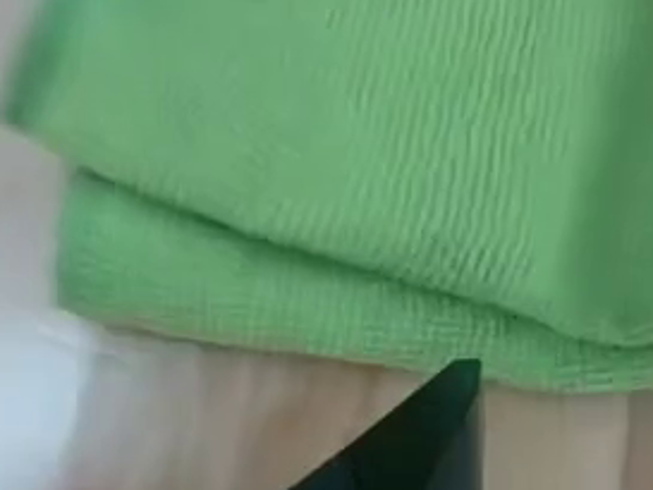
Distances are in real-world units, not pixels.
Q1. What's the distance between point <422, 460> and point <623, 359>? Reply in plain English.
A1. Measured in 3D, the distance from point <422, 460> to point <623, 359> is 6.5cm.

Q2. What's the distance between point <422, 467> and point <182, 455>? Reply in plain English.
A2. Measured in 3D, the distance from point <422, 467> to point <182, 455> is 6.8cm.

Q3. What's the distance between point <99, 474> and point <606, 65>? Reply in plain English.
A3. Measured in 3D, the distance from point <99, 474> to point <606, 65> is 10.9cm.

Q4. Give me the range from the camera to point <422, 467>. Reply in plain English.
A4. The range from the camera to point <422, 467> is 7.1cm.

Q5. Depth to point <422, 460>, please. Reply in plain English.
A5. Looking through the camera, point <422, 460> is about 7.2cm away.

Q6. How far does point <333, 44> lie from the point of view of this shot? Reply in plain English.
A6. The distance from the camera to point <333, 44> is 13.5cm.

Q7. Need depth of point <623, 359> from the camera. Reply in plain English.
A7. From the lens, point <623, 359> is about 12.3cm away.

